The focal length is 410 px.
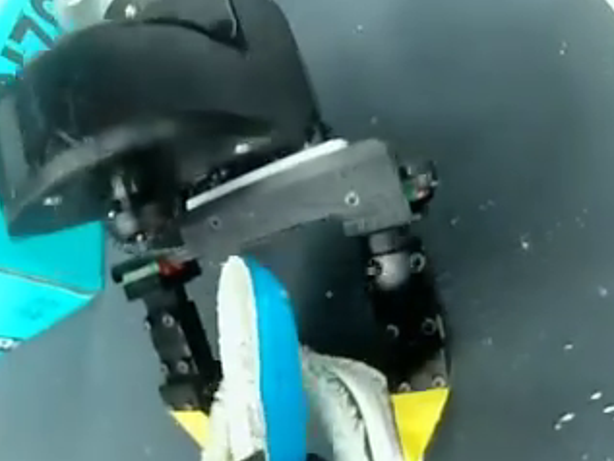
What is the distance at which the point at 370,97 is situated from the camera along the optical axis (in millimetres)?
216

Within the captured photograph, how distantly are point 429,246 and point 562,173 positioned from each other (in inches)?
2.86

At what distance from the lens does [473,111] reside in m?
0.186

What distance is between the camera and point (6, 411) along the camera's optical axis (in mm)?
293

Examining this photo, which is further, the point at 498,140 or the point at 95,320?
the point at 95,320

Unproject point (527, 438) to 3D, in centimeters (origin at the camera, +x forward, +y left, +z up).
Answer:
(12.8, -8.8, -7.6)

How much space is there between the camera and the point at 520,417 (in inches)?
5.22

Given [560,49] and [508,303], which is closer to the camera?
[508,303]

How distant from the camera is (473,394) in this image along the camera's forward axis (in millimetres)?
144

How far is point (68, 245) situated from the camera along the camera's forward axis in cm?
25.0

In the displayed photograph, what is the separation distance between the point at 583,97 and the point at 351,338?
0.168 meters

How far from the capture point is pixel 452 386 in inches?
5.87

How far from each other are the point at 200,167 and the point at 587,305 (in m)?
0.150

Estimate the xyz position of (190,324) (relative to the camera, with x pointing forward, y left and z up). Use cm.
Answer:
(16.5, 4.9, -3.9)

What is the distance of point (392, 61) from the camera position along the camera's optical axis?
0.218 meters

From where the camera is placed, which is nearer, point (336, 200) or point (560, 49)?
point (336, 200)

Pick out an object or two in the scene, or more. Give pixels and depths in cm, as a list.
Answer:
- blue-edged insole (276, 396): 9.8 cm

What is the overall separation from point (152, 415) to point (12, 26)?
0.330 m
